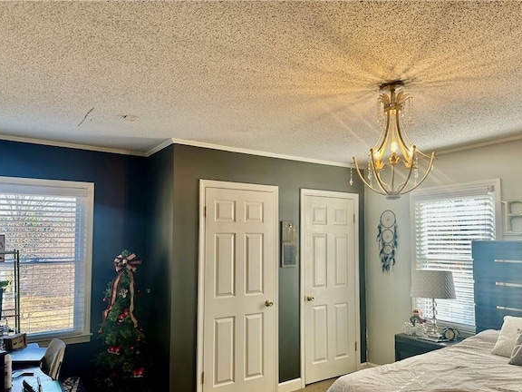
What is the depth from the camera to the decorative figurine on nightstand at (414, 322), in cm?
396.3
